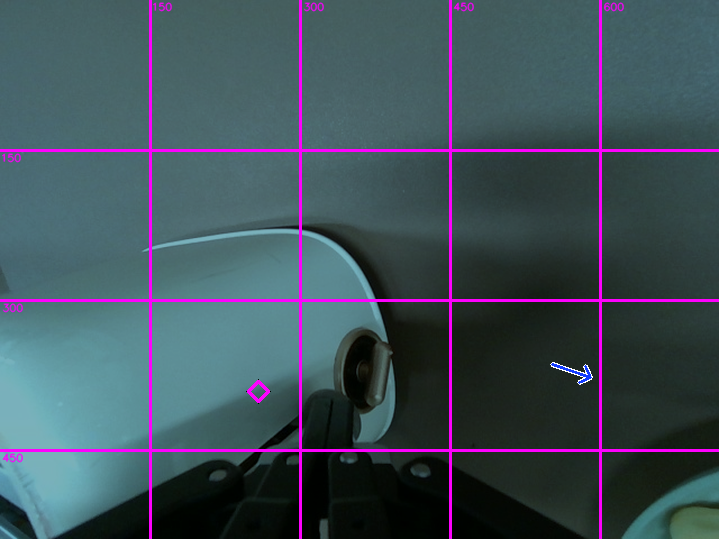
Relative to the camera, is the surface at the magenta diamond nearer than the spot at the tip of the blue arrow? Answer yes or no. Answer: yes
